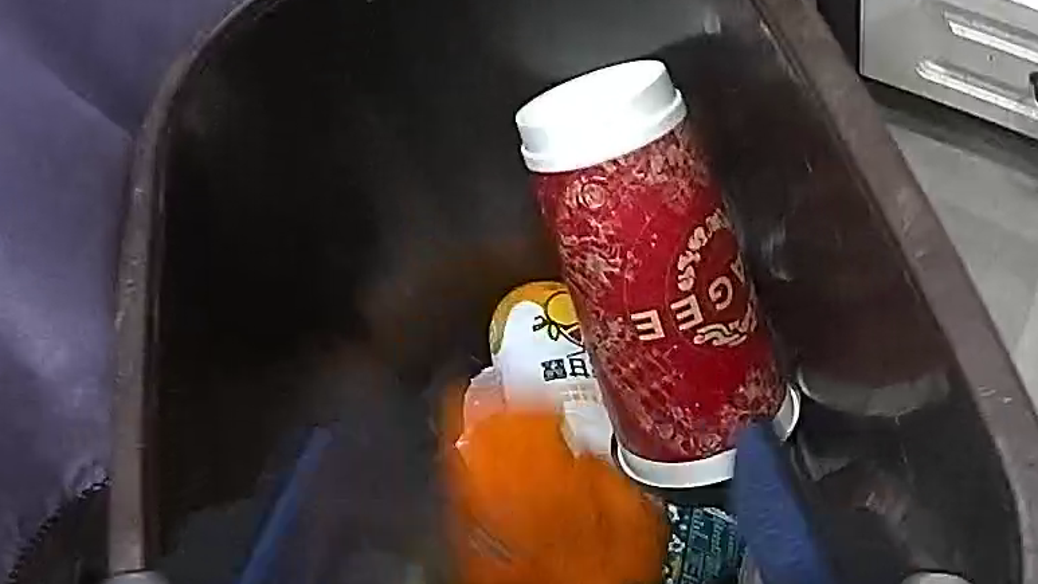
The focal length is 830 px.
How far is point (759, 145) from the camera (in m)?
0.256
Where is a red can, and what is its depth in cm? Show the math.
Position in the image: (634, 211)
Endpoints: (576, 305), (739, 245)
Span in pixels = sqrt((739 - 576)^2 + (305 - 245)^2) = 174 px
Real span: about 6.7 cm
Distance from the camera = focal length * real span / span in pixels = 830 * 6.7 / 174 = 32.0 cm
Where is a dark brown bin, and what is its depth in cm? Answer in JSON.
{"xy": [328, 193], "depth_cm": 33.8}
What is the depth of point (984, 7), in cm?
56.5
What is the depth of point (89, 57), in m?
0.252
